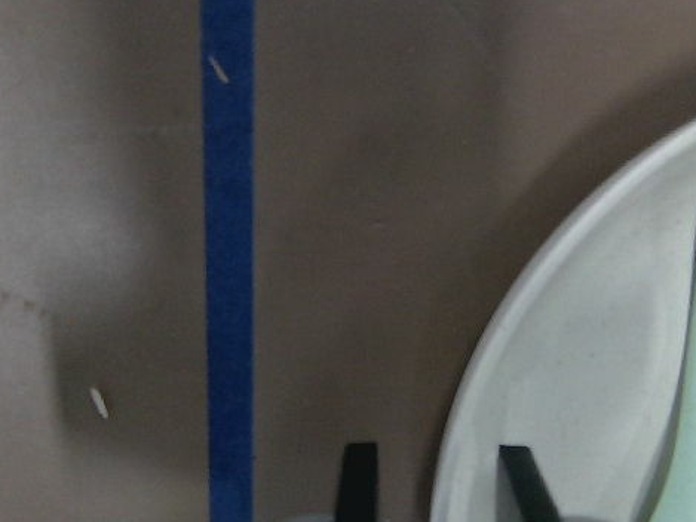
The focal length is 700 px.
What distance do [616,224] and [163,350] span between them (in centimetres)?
11.2

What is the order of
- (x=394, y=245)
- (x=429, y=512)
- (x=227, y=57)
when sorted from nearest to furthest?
(x=227, y=57) → (x=394, y=245) → (x=429, y=512)

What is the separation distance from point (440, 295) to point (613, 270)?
0.045 m

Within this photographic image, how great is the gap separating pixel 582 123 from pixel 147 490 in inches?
5.44

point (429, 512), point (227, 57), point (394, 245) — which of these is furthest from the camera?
point (429, 512)

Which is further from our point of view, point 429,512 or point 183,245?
point 429,512

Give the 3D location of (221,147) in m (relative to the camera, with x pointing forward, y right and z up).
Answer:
(0.149, -0.027, 0.024)

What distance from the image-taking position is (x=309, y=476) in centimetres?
18.0

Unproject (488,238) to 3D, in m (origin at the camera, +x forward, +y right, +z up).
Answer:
(0.171, 0.035, 0.006)

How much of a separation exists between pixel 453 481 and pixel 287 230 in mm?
80

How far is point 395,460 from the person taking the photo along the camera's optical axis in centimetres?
18.4

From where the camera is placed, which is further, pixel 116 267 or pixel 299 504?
pixel 299 504

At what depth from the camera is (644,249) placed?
0.173 metres

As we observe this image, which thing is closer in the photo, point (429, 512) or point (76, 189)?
point (76, 189)

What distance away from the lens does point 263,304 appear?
0.162 meters

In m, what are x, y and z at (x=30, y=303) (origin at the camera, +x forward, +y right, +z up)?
(0.149, -0.067, -0.009)

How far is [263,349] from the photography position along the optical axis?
0.543ft

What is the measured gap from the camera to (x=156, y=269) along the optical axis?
0.504 feet

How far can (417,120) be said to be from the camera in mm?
158

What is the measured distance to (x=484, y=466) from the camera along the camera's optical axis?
182 mm

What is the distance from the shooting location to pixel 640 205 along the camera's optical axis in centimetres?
16.8

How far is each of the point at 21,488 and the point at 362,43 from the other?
0.414ft

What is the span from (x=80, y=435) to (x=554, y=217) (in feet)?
0.409
